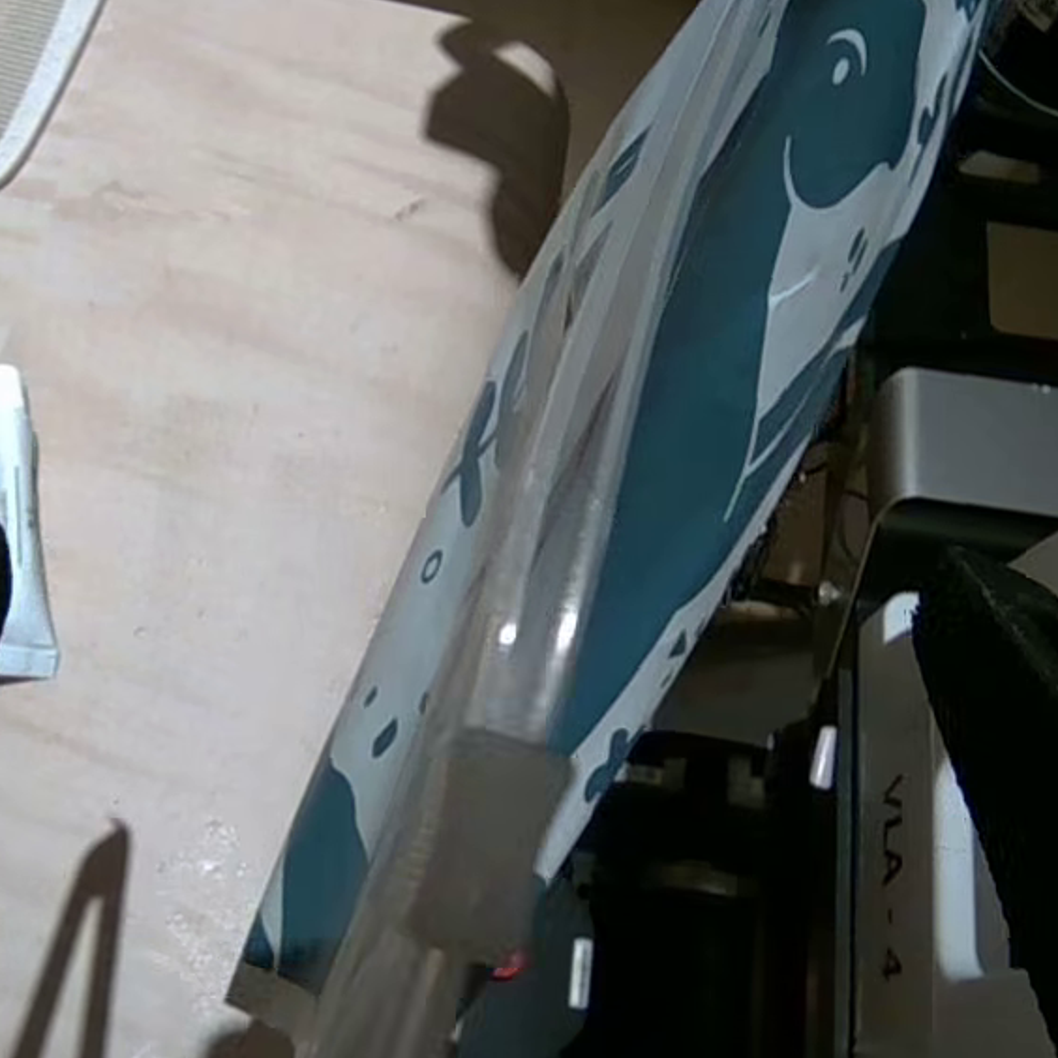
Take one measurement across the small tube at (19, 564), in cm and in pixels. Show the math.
Real size ≈ 7.4 cm
Opposite edges: (8, 364), (26, 678)
Apparent size = √((26 − 8)² + (678 − 364)²) = 315 px
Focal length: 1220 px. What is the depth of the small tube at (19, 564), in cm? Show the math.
Depth = focal length × real size ÷ apparent size = 1220 × 7.4 ÷ 315 = 28.7 cm
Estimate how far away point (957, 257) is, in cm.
45.5
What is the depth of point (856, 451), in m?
0.438
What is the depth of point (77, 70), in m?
0.322
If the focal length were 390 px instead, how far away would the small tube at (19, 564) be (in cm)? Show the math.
Depth = focal length × real size ÷ apparent size = 390 × 7.4 ÷ 315 = 9.2 cm
